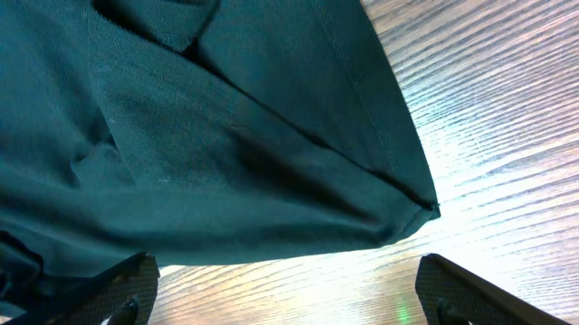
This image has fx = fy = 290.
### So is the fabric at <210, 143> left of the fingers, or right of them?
left

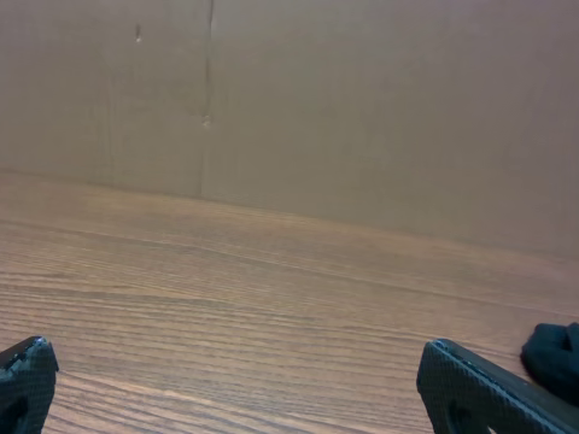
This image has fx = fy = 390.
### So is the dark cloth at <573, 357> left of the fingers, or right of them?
right

